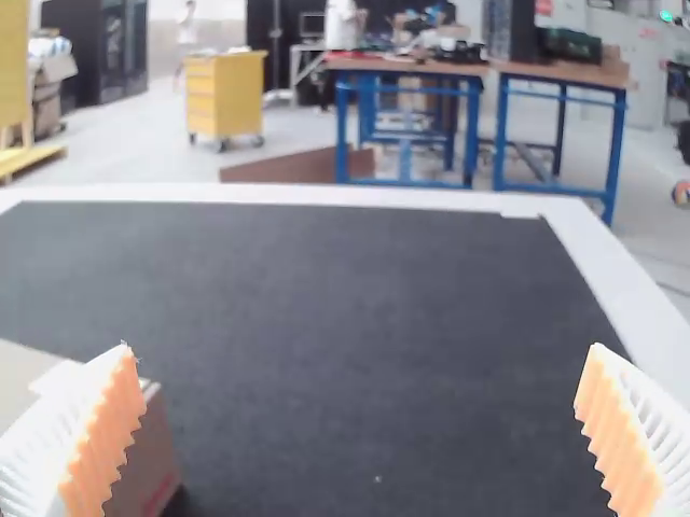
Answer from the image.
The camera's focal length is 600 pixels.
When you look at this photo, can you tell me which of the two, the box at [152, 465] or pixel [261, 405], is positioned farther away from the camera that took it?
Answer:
Pixel [261, 405] is more distant.
